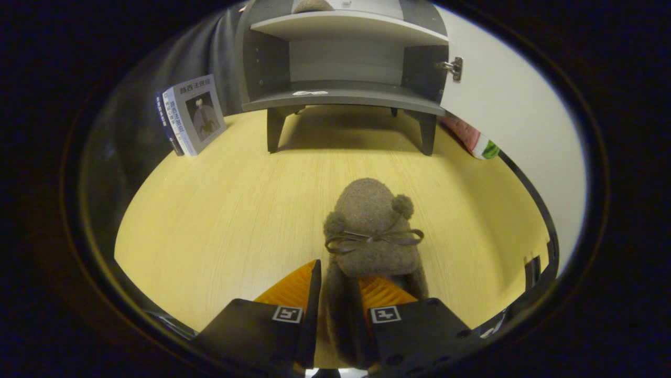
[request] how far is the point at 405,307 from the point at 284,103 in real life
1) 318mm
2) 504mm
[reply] 1
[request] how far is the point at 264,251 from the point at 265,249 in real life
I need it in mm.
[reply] 3mm.
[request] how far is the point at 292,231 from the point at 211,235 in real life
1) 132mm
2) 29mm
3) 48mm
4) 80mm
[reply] 1
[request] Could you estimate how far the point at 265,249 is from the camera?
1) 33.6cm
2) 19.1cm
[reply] 2
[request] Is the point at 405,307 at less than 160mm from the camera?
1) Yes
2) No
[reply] 1
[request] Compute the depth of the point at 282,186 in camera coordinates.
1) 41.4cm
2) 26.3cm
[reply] 2
